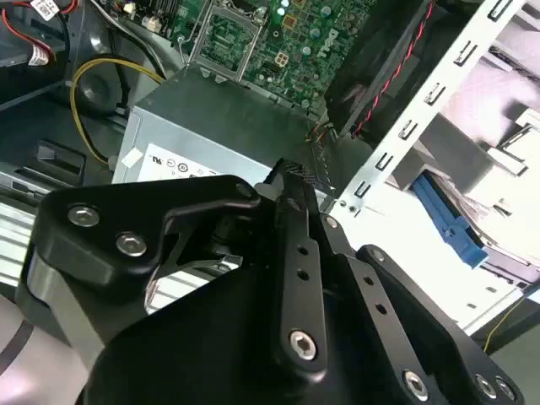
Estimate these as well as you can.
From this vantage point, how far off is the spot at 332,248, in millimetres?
109 mm
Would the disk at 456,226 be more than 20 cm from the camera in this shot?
Yes
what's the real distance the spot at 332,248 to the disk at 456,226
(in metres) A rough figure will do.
0.21 m
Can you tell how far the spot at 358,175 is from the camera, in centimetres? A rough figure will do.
20 cm
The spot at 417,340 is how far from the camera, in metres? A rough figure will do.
0.09 m
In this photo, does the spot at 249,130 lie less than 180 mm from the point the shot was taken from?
No
